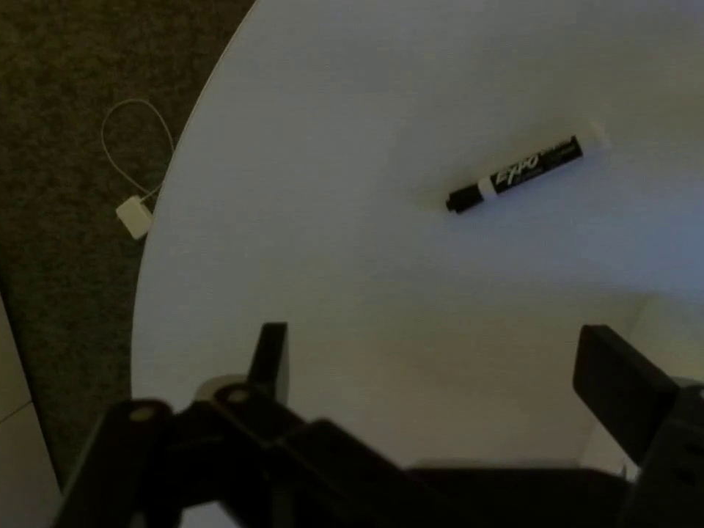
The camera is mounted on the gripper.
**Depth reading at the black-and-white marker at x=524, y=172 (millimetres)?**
404 mm

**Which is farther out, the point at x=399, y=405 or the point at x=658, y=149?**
the point at x=399, y=405

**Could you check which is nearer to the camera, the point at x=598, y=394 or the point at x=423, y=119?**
the point at x=598, y=394

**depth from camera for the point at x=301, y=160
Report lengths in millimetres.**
467 mm

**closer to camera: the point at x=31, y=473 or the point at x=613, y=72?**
the point at x=613, y=72

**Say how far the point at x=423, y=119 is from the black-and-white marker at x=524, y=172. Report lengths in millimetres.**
88 mm

